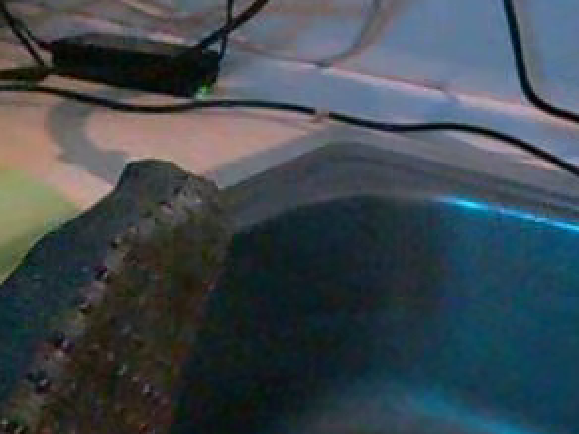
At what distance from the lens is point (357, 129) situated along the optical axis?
23.70 inches

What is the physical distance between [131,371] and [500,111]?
20.50 inches

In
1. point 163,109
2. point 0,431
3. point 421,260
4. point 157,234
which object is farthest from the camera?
point 163,109

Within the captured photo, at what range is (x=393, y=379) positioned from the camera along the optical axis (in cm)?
53.5

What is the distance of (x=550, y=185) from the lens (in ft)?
1.72

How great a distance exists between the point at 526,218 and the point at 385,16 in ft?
0.66

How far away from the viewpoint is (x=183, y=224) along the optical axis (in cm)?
9.0

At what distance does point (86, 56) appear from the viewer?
2.221ft

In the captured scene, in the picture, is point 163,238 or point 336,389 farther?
point 336,389

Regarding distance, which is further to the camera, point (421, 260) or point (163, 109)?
point (163, 109)

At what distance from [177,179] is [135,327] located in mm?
21

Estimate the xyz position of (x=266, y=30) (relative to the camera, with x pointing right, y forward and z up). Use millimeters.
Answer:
(-19, 649, 153)

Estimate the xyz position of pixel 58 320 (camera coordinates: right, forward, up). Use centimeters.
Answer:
(-1.8, 6.8, -0.8)

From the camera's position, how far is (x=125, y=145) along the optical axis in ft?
1.80

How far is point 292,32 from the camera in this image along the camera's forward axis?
25.20 inches

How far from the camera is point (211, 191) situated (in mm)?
99

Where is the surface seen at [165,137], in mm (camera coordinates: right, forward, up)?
(-84, 569, 56)

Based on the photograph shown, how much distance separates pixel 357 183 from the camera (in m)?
0.51

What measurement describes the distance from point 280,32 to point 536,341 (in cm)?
31.8

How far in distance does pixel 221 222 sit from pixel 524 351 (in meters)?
0.44

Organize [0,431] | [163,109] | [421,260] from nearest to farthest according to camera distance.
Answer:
[0,431] < [421,260] < [163,109]

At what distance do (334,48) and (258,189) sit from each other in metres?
0.18
